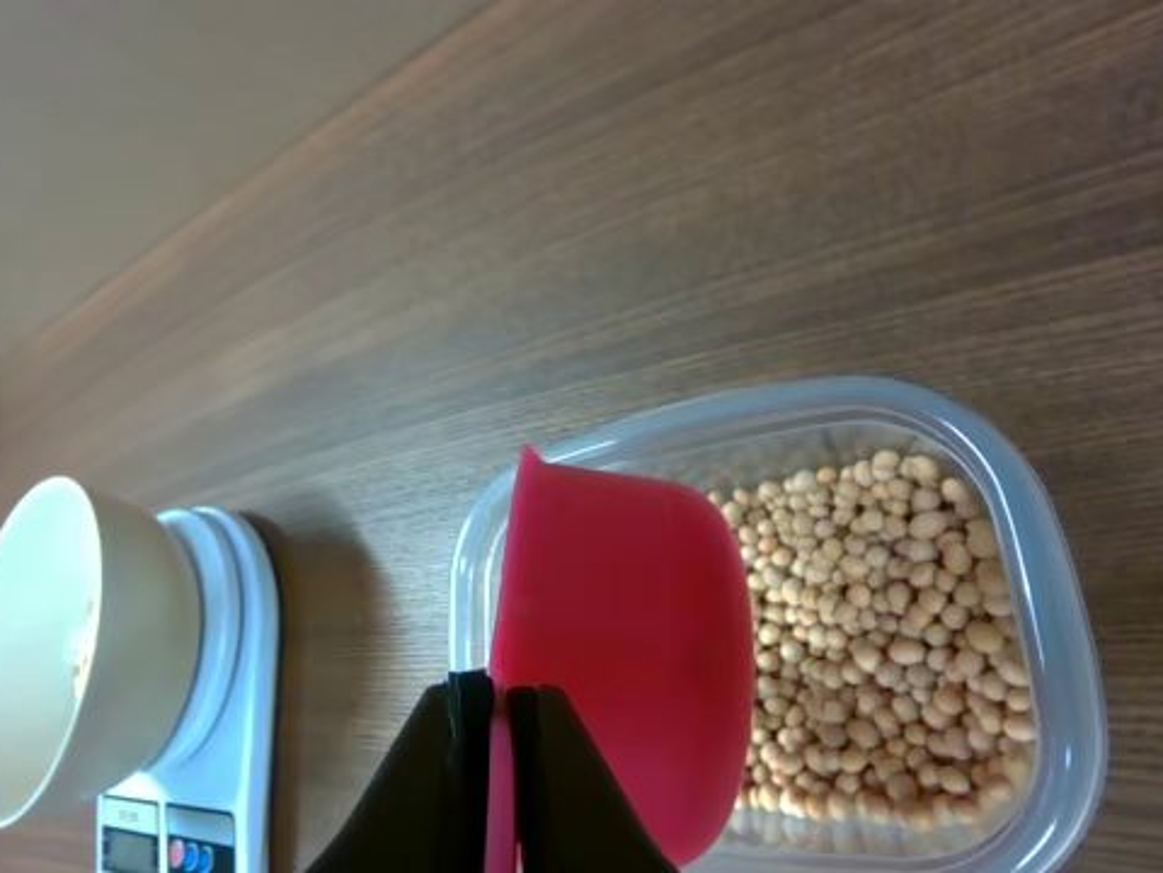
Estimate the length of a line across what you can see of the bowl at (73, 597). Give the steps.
Real span: about 14.2 cm
Opposite edges: (23, 815), (126, 505)
Apparent span = sqrt((126 - 23)^2 + (815 - 505)^2) = 327 px
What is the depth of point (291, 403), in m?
0.466
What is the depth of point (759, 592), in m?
0.222
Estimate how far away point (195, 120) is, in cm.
51.8
